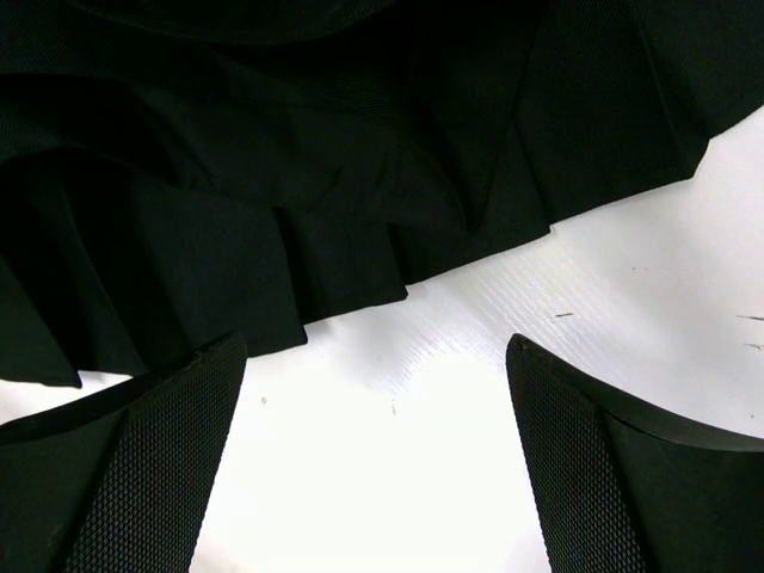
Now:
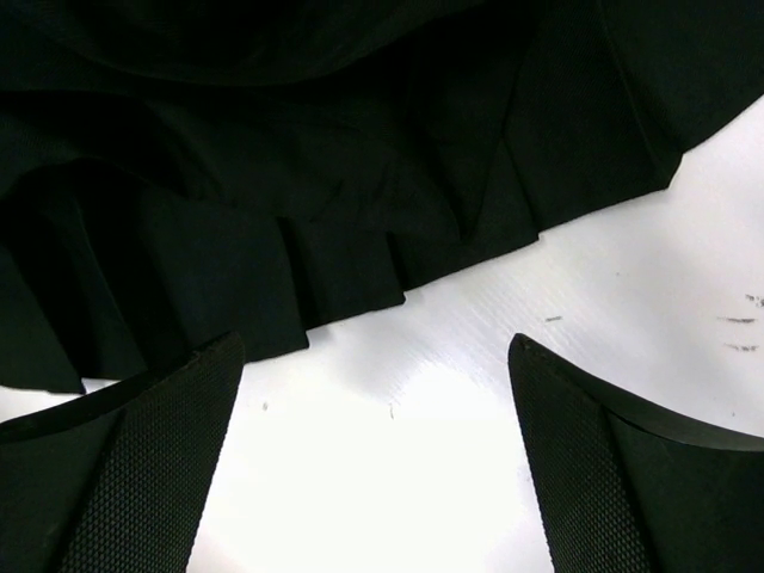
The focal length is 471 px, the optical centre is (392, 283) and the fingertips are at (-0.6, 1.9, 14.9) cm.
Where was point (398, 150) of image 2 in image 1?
[400, 135]
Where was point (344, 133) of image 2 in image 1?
[342, 116]
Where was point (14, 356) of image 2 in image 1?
[6, 349]
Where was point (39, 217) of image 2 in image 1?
[26, 206]
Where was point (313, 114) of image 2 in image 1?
[308, 95]
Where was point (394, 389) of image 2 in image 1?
[396, 385]
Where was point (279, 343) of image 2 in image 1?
[277, 338]
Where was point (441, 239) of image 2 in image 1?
[445, 230]
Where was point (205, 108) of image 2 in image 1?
[193, 90]
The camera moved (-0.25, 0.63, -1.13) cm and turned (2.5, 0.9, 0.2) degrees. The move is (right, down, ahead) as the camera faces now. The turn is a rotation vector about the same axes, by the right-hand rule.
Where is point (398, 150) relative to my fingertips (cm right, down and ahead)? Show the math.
Same point in image 1: (400, 135)
Lens distortion: small
With the camera's turn undone = (400, 135) rotated by (-2.5, -0.9, -0.2) degrees = (392, 157)
Disparity in y = 157 − 150 = 7 px, too small to triangulate
Estimated depth ≈ 19.8 cm
Right of the camera = (x − centre x) × depth / focal length = (398 − 392) × 19.8 / 471 = 0.3 cm
Down from the camera = (y − centre y) × depth / focal length = (150 − 283) × 19.8 / 471 = -5.6 cm
From the fingertips = (right, down, depth) − fingertips = (0.3, -5.6, 19.8) − (-0.6, 1.9, 14.9) = (0.9, -7.5, 4.9) cm
Between the fingers? no
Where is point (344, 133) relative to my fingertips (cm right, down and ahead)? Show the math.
Same point in image 1: (342, 116)
Lens distortion: small
With the camera's turn undone = (342, 116) rotated by (-2.5, -0.9, -0.2) degrees = (335, 139)
Disparity in x = 335 − 344 = -9 px, too small to triangulate
Estimated depth ≈ 20.0 cm
Right of the camera = (x − centre x) × depth / focal length = (344 − 392) × 20.0 / 471 = -2.0 cm
Down from the camera = (y − centre y) × depth / focal length = (133 − 283) × 20.0 / 471 = -6.4 cm
From the fingertips = (right, down, depth) − fingertips = (-2.0, -6.4, 20.0) − (-0.6, 1.9, 14.9) = (-1.4, -8.3, 5.1) cm
Between the fingers? no
